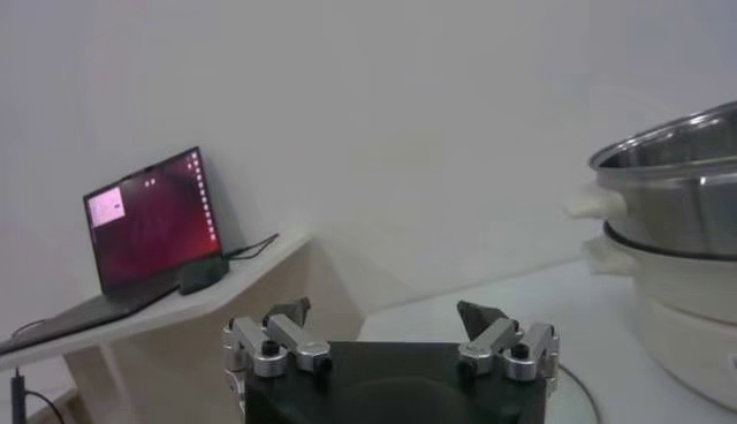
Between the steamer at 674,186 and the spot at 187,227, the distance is 0.851 m.
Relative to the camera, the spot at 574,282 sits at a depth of 0.629 m.
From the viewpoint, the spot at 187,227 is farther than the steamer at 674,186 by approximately 0.550 m.
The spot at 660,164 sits 0.422 m from the camera.
